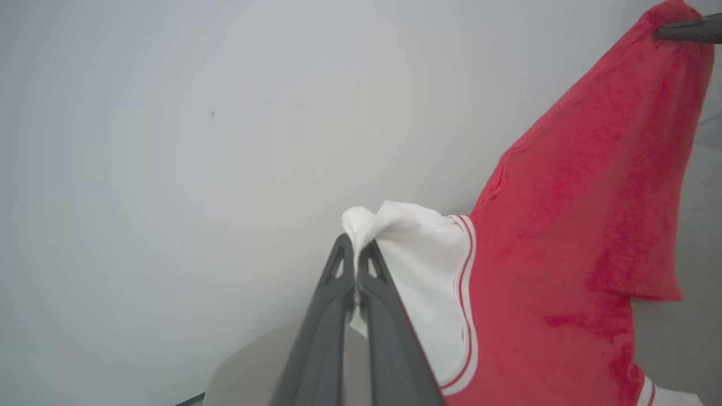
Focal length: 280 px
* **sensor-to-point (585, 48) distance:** 47.1 cm
